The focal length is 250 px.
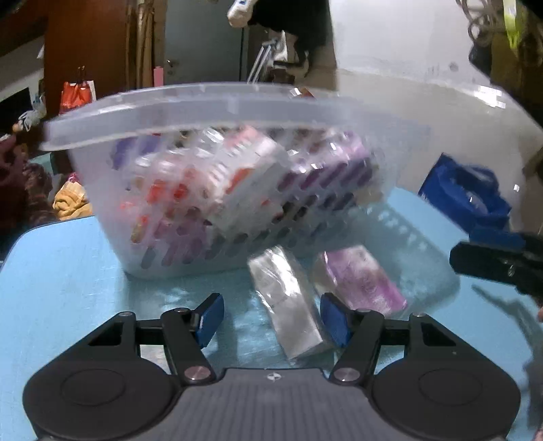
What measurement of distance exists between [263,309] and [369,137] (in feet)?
0.449

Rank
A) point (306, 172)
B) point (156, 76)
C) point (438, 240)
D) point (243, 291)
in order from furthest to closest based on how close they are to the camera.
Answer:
point (156, 76)
point (438, 240)
point (243, 291)
point (306, 172)

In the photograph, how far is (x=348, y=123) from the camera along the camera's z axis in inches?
5.04

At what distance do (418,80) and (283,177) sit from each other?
2.617 feet

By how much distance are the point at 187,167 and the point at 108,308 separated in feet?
0.379

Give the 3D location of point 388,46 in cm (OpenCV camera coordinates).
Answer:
(42.4, -70.4, 63.6)

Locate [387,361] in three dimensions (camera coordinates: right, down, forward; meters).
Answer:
(0.076, 0.079, 0.140)

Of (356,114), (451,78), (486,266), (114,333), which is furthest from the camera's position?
(451,78)

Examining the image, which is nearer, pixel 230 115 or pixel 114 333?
pixel 114 333

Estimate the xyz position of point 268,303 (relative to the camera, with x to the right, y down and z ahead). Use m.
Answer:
(-0.001, 0.038, 0.149)

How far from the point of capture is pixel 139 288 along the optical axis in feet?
0.552

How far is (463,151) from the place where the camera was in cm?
53.2

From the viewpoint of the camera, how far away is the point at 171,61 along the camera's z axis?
1738mm

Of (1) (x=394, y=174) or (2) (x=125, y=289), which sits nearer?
(2) (x=125, y=289)

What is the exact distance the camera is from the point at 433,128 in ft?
1.987

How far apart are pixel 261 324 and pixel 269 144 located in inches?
4.36

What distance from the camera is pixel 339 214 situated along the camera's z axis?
195 mm

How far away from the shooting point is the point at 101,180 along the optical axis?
116mm

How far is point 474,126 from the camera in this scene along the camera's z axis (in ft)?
1.543

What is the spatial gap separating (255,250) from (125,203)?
9.9 cm

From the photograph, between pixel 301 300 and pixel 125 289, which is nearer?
pixel 301 300

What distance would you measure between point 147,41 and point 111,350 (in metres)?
2.598

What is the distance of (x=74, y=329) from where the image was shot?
128 millimetres
